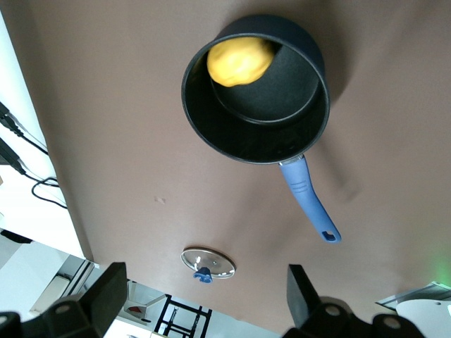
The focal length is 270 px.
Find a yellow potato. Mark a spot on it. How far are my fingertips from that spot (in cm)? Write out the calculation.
Where the fingertips would meet: pixel (209, 269), depth ≈ 16.4 cm
Yellow potato: pixel (238, 60), depth ≈ 29.7 cm
Forward = object depth − fingertip depth = 29.7 − 16.4 = 13.3 cm
Right of the fingertips ≈ 2.3 cm
Down from the fingertips ≈ -18.0 cm
Total distance = √(forward² + right² + down²) = √(13.3² + 2.3² + (-18.0)²) = 22.5 cm
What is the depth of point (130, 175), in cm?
62.0
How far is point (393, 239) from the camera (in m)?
0.53
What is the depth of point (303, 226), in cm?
57.8
